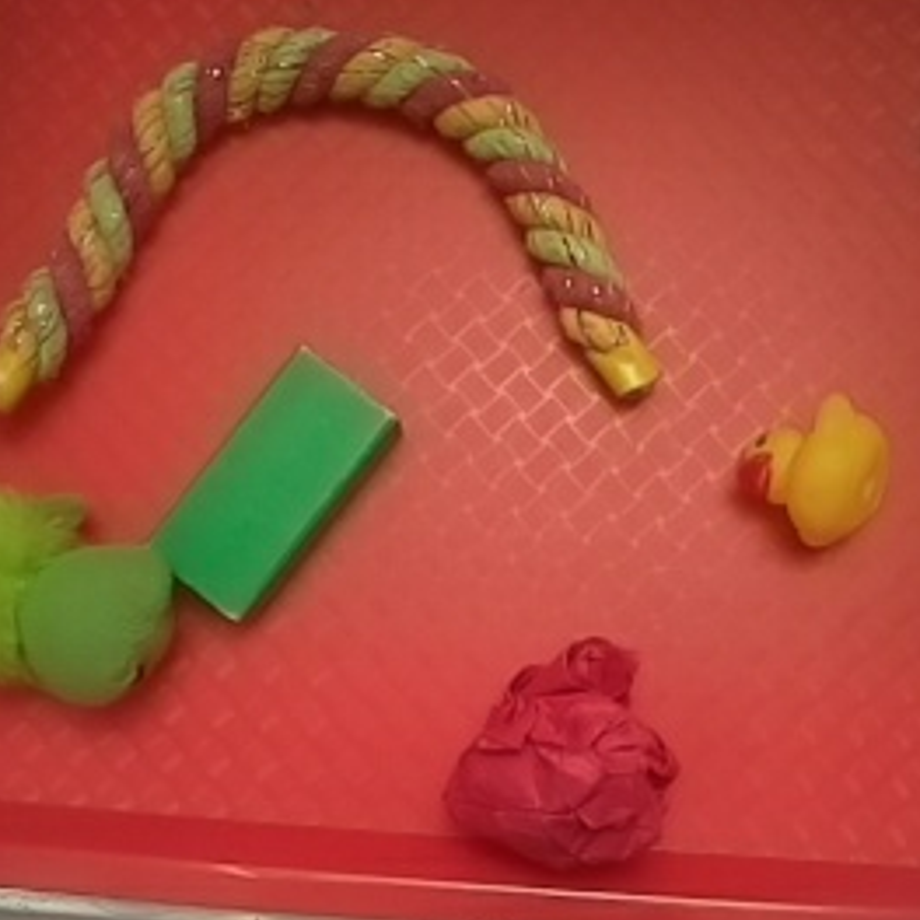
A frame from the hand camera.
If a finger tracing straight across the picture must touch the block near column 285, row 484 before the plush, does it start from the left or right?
right

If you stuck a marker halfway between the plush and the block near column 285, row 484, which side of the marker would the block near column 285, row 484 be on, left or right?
right

